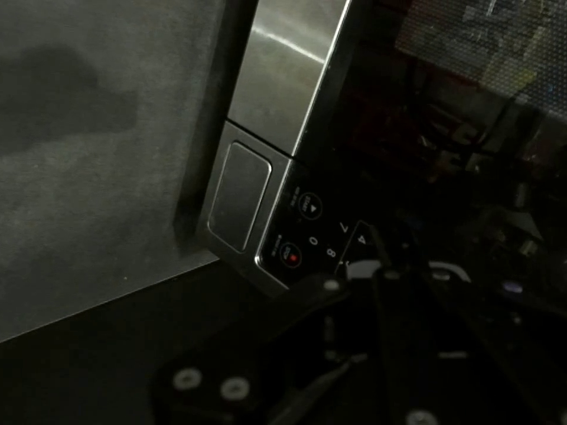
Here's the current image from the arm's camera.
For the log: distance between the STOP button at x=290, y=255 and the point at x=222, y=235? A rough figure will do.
6cm
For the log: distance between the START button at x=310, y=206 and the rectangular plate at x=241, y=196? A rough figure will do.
5cm
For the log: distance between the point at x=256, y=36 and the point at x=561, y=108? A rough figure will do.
17cm
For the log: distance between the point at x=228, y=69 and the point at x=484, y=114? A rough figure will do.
18cm
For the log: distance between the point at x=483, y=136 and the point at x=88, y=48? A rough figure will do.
20cm
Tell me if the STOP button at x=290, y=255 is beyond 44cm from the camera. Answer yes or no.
no
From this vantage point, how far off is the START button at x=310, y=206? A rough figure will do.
27cm
